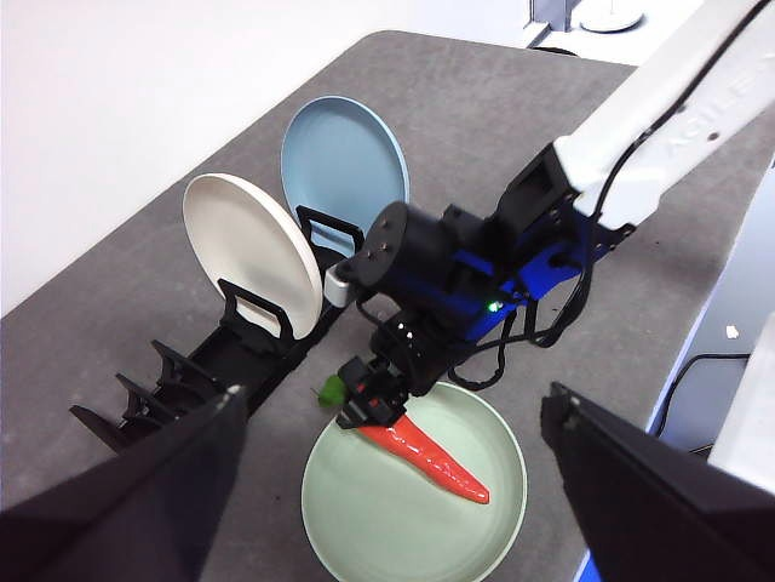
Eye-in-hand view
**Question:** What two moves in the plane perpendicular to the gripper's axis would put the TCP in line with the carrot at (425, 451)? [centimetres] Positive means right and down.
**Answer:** (2.6, 23.4)

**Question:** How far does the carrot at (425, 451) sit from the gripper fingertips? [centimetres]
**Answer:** 37.8

